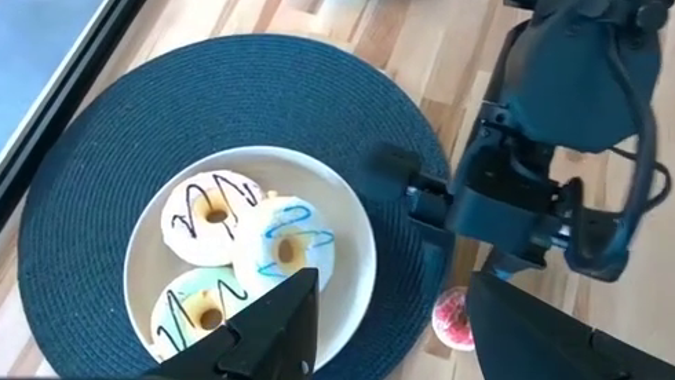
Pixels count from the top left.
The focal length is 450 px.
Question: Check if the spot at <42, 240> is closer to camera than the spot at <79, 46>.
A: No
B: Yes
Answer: B

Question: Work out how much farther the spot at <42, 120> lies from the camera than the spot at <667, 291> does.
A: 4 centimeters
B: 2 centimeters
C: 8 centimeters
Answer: C

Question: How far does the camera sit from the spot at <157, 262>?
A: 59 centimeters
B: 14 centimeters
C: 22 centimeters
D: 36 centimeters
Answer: D

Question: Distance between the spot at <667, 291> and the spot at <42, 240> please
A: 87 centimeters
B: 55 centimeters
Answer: B

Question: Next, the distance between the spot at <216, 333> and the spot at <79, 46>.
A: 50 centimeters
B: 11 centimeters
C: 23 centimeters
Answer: A

